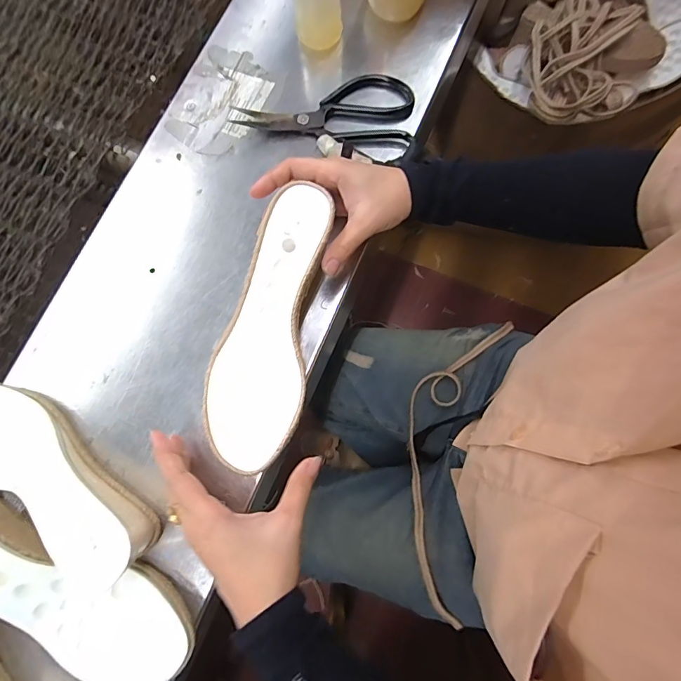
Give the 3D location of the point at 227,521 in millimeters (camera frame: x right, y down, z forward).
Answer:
(-78, 126, 284)

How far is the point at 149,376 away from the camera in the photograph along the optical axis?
0.38 meters

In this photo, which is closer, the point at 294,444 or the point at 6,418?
the point at 6,418

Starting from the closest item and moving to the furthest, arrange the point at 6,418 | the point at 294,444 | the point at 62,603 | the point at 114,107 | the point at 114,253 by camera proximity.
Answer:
the point at 62,603
the point at 6,418
the point at 114,253
the point at 114,107
the point at 294,444

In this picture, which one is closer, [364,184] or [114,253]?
[364,184]

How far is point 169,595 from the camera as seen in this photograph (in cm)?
32.5

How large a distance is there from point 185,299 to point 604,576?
37.3 centimetres

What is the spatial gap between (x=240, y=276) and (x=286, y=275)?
0.234 ft

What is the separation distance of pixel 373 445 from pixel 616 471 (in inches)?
17.47

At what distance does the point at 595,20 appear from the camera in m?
0.65

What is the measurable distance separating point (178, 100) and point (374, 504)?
20.81 inches

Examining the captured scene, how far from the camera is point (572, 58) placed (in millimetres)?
661

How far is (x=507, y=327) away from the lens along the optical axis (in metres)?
0.56

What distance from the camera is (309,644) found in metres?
0.27

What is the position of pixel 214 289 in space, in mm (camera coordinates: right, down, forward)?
(-122, -49, 397)

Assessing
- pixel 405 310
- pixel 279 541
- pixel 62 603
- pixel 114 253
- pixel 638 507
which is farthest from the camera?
pixel 405 310

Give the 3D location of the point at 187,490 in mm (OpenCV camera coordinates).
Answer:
(-107, 105, 289)

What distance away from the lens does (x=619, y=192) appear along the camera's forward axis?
0.34m

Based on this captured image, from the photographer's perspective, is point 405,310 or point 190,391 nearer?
point 190,391

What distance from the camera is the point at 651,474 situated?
0.657ft

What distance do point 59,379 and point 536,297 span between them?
3.917ft

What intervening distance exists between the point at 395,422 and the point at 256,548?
30.8 cm

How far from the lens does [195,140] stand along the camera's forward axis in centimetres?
43.7
